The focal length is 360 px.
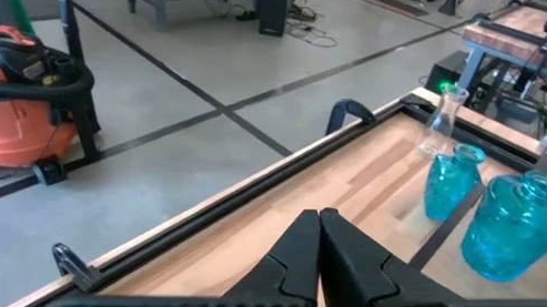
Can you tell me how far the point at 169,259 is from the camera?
0.47m

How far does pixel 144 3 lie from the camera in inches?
157.07

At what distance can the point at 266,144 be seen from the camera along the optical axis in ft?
7.14

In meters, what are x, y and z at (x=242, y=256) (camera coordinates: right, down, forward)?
(-0.041, 0.139, 0.482)

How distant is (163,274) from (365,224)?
30.3 cm

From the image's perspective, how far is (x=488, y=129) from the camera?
84.8cm

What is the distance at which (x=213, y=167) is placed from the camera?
1942 mm

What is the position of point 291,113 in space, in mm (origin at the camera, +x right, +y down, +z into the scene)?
(127, -277, 2517)

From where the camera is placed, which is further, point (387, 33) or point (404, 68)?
point (387, 33)

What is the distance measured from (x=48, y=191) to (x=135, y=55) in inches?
63.64

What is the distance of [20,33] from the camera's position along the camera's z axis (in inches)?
60.65

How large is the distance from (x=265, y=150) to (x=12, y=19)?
77.46 inches

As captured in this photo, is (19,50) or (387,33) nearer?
(19,50)

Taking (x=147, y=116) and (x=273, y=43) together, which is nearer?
(x=147, y=116)

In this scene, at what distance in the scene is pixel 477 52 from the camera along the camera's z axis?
1.64 meters

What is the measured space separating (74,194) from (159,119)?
0.74m

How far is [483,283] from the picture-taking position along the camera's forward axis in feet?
1.02

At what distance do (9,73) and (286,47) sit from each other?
248.7 cm

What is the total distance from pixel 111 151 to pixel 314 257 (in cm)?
207.1

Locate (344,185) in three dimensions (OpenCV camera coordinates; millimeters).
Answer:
(125, 57, 626)

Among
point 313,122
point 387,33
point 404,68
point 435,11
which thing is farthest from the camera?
point 435,11

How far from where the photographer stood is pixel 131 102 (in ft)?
7.78

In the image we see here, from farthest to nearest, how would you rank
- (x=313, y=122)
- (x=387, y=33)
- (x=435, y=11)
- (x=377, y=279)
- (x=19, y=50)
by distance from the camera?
(x=435, y=11) → (x=387, y=33) → (x=313, y=122) → (x=19, y=50) → (x=377, y=279)
